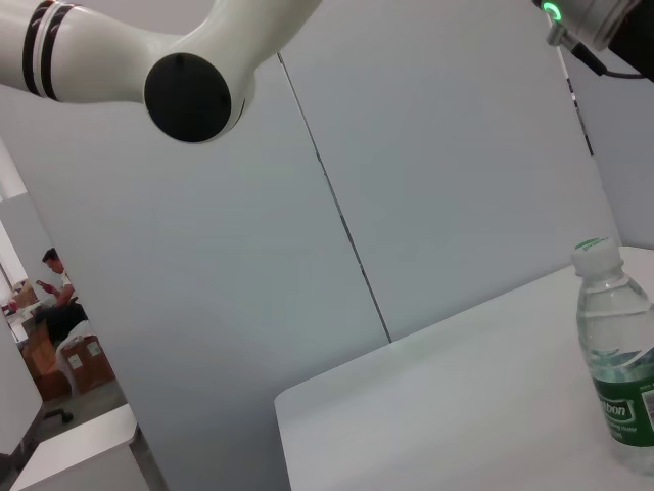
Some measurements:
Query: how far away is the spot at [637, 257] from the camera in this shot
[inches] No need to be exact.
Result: 36 inches
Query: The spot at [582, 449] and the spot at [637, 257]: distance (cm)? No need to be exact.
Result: 49 centimetres
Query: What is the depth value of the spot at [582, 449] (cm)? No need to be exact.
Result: 52 centimetres
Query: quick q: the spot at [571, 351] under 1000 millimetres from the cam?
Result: yes
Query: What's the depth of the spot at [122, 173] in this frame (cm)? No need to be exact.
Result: 88 centimetres
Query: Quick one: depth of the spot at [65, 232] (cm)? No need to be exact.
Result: 88 centimetres
